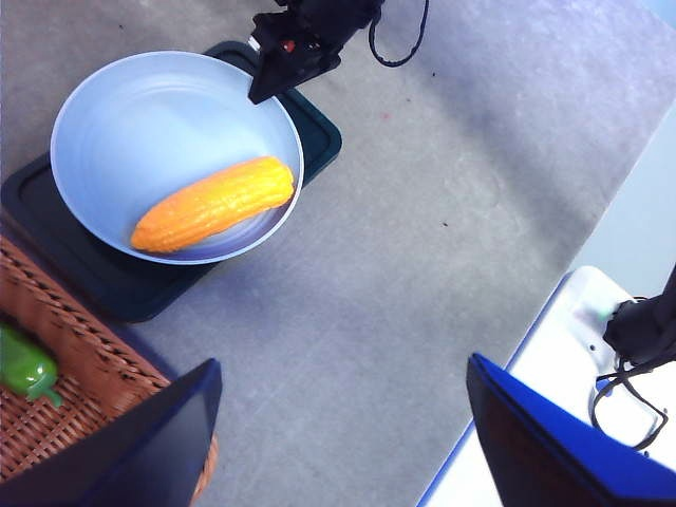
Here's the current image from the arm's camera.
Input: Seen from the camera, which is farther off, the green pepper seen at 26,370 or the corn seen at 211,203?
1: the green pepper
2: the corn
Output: 2: the corn
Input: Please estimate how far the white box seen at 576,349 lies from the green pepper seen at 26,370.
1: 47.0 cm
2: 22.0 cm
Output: 1: 47.0 cm
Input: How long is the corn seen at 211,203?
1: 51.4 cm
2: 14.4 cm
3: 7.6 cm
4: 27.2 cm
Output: 2: 14.4 cm
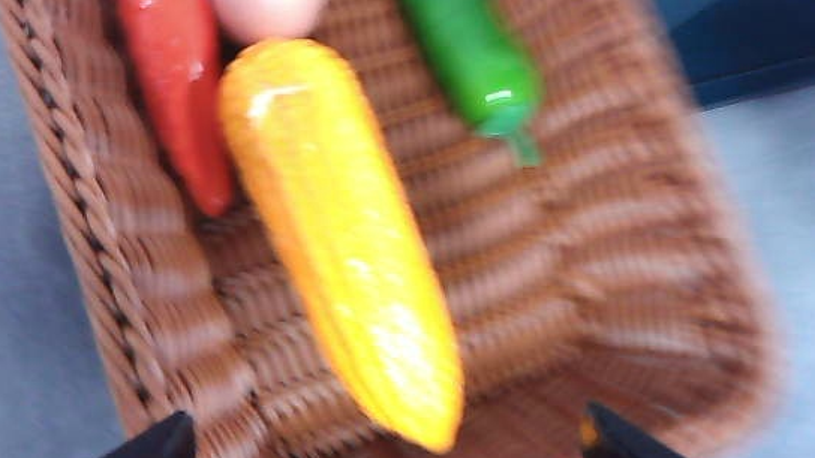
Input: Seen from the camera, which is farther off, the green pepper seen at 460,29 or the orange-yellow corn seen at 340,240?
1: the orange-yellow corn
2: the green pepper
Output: 2: the green pepper
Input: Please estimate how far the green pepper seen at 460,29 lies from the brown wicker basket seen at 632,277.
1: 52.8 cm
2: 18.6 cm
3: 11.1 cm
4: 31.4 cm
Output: 3: 11.1 cm
